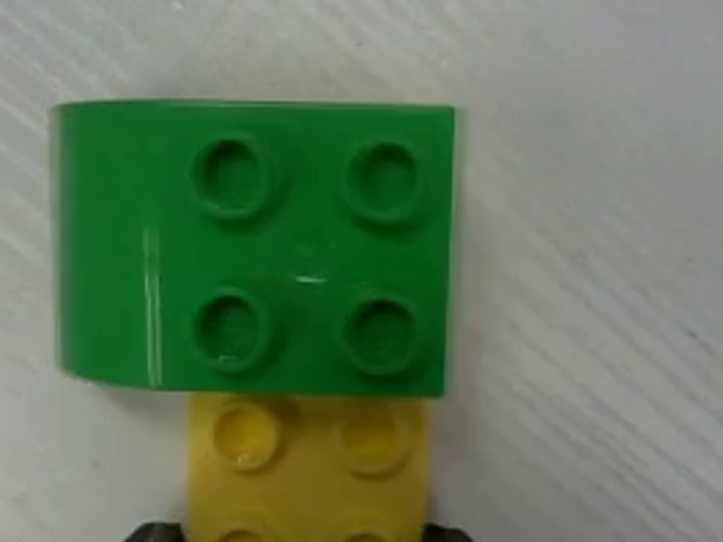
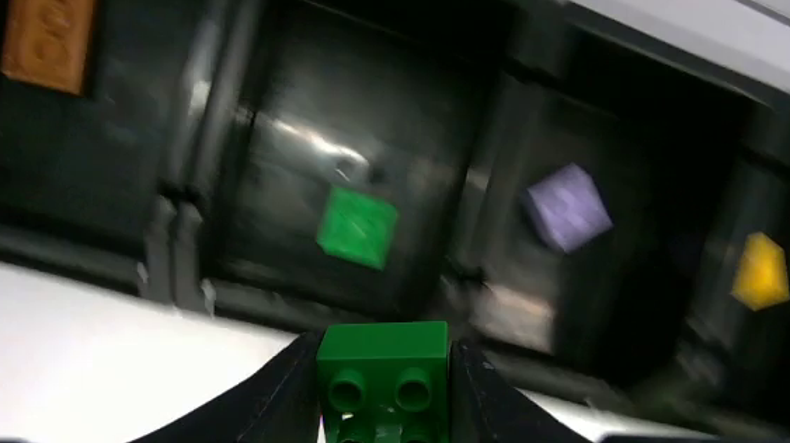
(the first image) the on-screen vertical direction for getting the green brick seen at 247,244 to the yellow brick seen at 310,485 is down
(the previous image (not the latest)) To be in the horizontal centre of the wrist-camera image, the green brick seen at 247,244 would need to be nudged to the right.
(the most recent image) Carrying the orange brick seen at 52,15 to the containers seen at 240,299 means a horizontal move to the right in the frame.
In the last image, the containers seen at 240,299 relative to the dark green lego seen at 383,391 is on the left.
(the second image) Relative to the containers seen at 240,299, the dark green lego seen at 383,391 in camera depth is closer.
